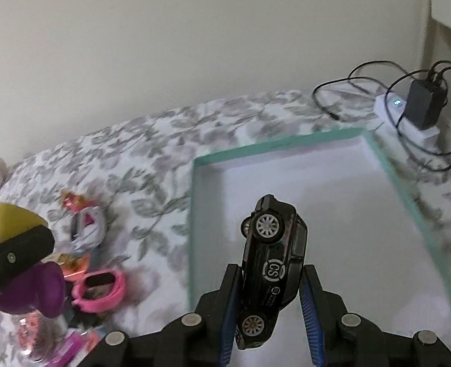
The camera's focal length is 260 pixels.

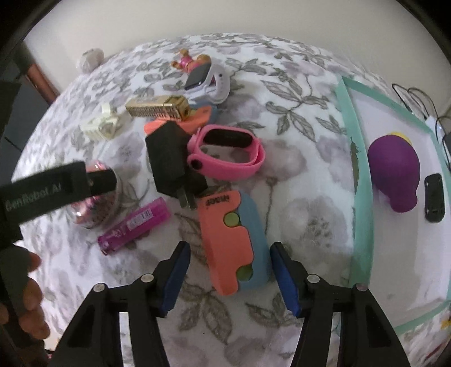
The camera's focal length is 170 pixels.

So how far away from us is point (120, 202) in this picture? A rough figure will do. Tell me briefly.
Depth: 0.15m.

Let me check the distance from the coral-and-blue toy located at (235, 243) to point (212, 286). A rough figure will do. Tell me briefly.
0.04m or so.

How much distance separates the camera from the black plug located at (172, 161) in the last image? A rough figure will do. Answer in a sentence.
It's roughly 0.11m from the lens.

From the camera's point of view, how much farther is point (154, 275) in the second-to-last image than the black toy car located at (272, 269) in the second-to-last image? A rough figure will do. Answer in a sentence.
Depth difference is 0.16m.

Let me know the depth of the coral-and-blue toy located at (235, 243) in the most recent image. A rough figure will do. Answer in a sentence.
Its depth is about 0.11m.

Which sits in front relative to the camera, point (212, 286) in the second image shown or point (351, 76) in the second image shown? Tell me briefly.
Closer: point (212, 286) in the second image shown

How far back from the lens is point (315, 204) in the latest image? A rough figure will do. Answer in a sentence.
It's roughly 0.13m from the lens.

